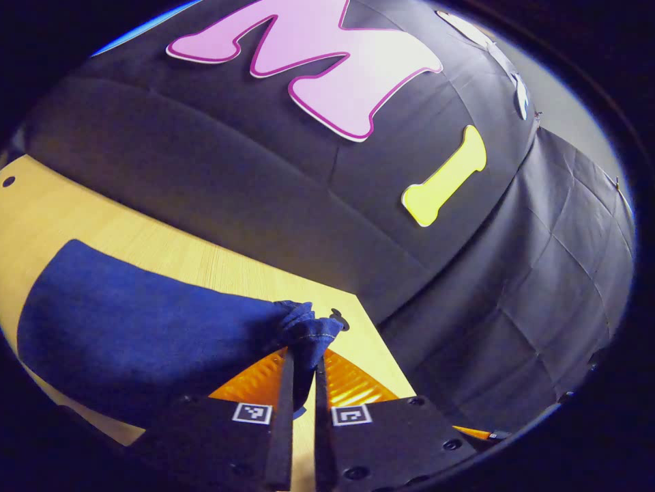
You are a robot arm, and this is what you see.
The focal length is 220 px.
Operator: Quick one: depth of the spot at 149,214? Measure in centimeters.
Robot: About 26.9 centimeters.
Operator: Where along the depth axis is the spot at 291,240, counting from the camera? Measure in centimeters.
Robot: About 38.4 centimeters.
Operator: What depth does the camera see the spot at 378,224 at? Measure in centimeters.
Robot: About 40.6 centimeters.
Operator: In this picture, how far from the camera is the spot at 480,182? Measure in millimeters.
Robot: About 443 millimeters.
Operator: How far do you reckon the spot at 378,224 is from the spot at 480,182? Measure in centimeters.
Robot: About 33.7 centimeters.
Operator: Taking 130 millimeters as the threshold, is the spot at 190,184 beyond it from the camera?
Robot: Yes.
